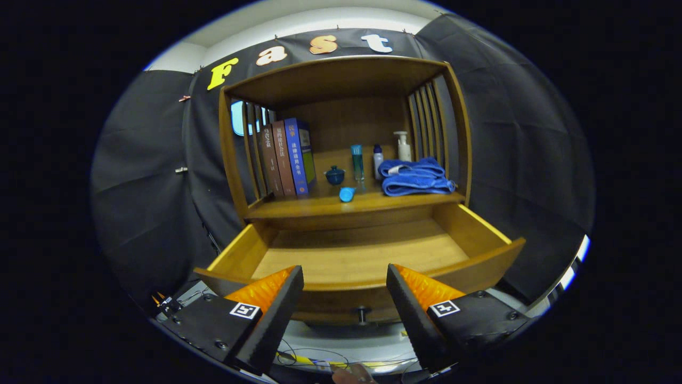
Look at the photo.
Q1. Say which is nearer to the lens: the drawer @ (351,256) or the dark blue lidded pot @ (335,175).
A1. the drawer

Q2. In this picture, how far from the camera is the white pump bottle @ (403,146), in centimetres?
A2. 55.7 centimetres

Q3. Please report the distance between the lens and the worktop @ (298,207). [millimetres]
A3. 443 millimetres

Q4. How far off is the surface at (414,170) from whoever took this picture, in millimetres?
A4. 434 millimetres

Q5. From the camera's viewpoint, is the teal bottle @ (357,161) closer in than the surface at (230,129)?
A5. no

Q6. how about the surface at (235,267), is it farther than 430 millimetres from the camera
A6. no

